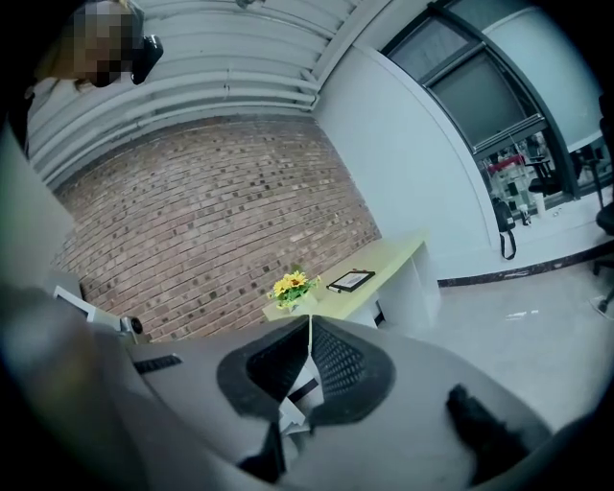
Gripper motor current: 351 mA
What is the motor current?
351 mA
Please report the distance between the lens and pixel (412,187). No need to be exact.
Close to 113 centimeters.
Which is farther out, pixel (205,313) or the desk at (385,273)?
I'd go with pixel (205,313).
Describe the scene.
A fisheye view shows an indoor room with a brick wall, a white wall and dark-framed windows. A pale yellow-topped table holds yellow flowers and a dark-framed flat item, and black gripper parts are at the bottom. A person with a blurred face is at the top left.
Tell me which of pixel (354,319) and pixel (373,144) is more distant from the lens.
Pixel (373,144), it's more distant.
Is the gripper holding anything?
The gripper doesn't clearly appear to be holding anything.
What is the depth value of pixel (303,187)? No need to be exact.
About 127 centimeters from the camera.
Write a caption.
A wide-angle view past a gripper toward a table with yellow flowers in front of a brick wall.
